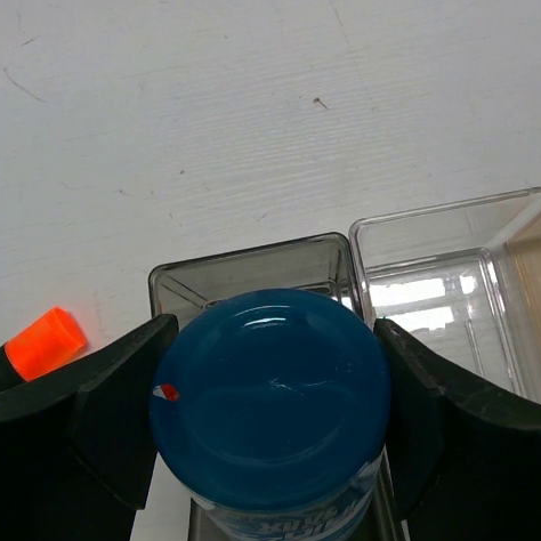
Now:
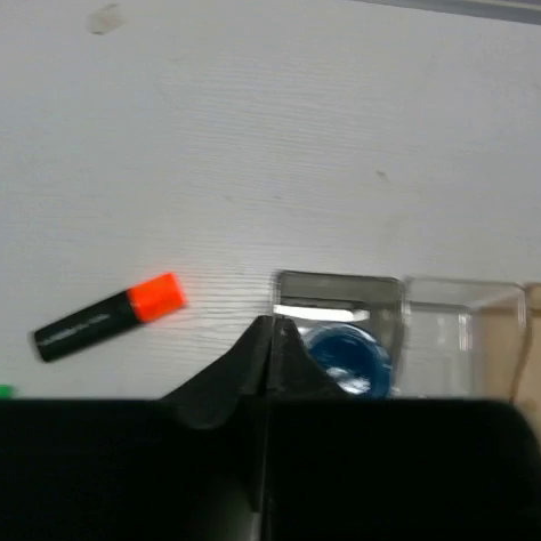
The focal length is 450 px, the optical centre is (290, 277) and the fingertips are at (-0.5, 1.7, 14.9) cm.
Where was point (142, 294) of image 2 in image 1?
[20, 347]
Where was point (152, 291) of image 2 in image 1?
[32, 339]
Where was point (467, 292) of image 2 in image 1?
[476, 226]
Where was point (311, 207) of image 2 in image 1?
[229, 172]
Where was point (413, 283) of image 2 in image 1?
[369, 231]
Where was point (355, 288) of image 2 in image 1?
[292, 263]
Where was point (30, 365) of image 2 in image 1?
out of view
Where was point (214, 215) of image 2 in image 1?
[104, 218]
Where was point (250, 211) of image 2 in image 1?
[151, 201]
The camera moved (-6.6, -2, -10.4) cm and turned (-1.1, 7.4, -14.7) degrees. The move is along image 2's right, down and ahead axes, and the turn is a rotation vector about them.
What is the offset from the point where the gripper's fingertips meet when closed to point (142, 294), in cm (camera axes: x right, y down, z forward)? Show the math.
Match in image 1: (20, 347)
Lens distortion: small
With the camera's turn undone = (20, 347) rotated by (1.1, -7.4, 14.7) degrees = (-74, 259)
Shift in x = -74 - 142 = -216 px
Pixels from centre = -74 - 290 = -364 px
Depth = (focal length * move right - pixels from centre * move ahead) / shift = (450 * (-6.6) - (-364) * (-10.4)) / (-216) = (-2970 - 3785.6) / (-216) = -6755.6 / (-216) = 31.3 cm
Right of the camera = (x - centre x) * depth / focal length = (142 - 290) * 31.3 / 450 = -10.3 cm
Down from the camera = (y - centre y) * depth / focal length = (294 - 277) * 31.3 / 450 = 1.2 cm
From the fingertips = (right, down, depth) - fingertips = (-10.3, 1.2, 31.3) - (-0.5, 1.7, 14.9) = (-9.8, -0.5, 16.4) cm
Would closing now pinch that exact spot? no
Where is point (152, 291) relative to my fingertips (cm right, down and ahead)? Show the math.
Match in image 1: (32, 339)
Lens distortion: small
With the camera's turn undone = (32, 339) rotated by (1.1, -7.4, 14.7) degrees = (-58, 254)
Shift in x = -58 - 152 = -210 px
Pixels from centre = -58 - 290 = -348 px
Depth = (focal length * move right - pixels from centre * move ahead) / shift = (450 * (-6.6) - (-348) * (-10.4)) / (-210) = (-2970 - 3619.2) / (-210) = -6589.2 / (-210) = 31.4 cm
Right of the camera = (x - centre x) * depth / focal length = (152 - 290) * 31.4 / 450 = -9.6 cm
Down from the camera = (y - centre y) * depth / focal length = (291 - 277) * 31.4 / 450 = 1.0 cm
From the fingertips = (right, down, depth) - fingertips = (-9.6, 1.0, 31.4) - (-0.5, 1.7, 14.9) = (-9.1, -0.7, 16.5) cm
Would closing now pinch that exact spot? no
